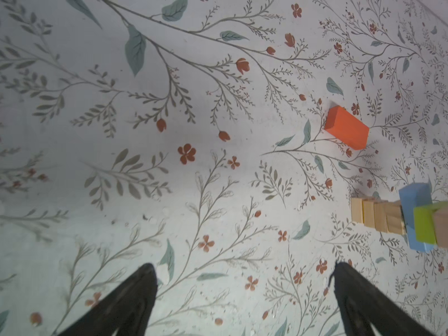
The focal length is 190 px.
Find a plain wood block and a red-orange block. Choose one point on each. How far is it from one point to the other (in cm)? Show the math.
Plain wood block: pixel (357, 217), depth ≈ 24.6 cm
Red-orange block: pixel (344, 126), depth ≈ 23.6 cm
Difference across the image ≈ 11.1 cm
Depth difference = 24.6 − 23.6 = 1.0 cm
Distance = √(difference across the image² + depth difference²) = √(11.1² + 1.0²) = 11.1 cm
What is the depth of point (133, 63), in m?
0.160
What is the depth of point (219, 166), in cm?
18.5
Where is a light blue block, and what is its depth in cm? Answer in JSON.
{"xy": [419, 246], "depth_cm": 19.2}
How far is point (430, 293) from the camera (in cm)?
31.6
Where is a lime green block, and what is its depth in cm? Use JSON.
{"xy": [423, 212], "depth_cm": 17.4}
